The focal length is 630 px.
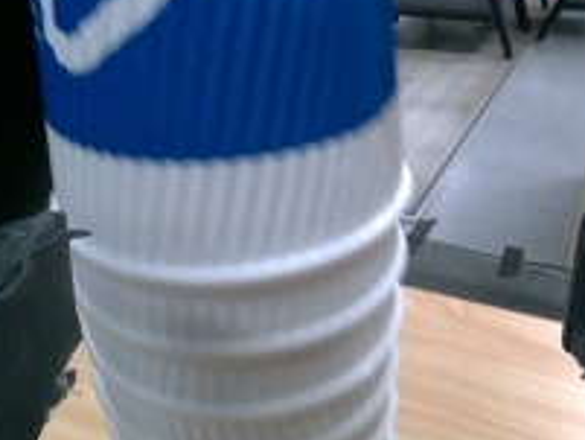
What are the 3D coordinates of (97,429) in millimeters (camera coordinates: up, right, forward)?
(-130, -121, 386)

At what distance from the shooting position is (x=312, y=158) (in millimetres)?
109

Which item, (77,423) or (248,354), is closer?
(248,354)

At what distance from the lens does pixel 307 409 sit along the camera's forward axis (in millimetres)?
131

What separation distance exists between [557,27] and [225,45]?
3.94 m

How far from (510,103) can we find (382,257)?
269.7 cm

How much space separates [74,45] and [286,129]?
3.7 cm

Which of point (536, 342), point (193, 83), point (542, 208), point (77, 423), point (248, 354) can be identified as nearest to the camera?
point (193, 83)

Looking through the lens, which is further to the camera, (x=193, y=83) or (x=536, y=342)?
(x=536, y=342)

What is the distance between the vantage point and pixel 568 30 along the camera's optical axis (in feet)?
11.63

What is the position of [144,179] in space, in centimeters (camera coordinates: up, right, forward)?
(0.7, -2.5, 10.7)

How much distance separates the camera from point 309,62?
103 millimetres

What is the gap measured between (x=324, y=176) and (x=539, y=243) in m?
1.78

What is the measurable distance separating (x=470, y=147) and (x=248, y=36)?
7.572ft

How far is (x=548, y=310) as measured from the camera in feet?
5.01

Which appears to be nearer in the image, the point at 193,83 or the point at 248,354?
the point at 193,83

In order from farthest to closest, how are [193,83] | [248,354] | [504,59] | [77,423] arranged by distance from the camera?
[504,59] > [77,423] > [248,354] > [193,83]

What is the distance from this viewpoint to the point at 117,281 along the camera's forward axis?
11.8 cm

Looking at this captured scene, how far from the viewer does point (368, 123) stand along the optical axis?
0.379 ft

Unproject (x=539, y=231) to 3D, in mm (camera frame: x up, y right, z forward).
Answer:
(-33, 699, 1819)

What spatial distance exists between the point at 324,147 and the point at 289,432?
62 mm

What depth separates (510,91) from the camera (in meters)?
2.76

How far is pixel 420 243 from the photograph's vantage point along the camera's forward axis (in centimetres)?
177.9
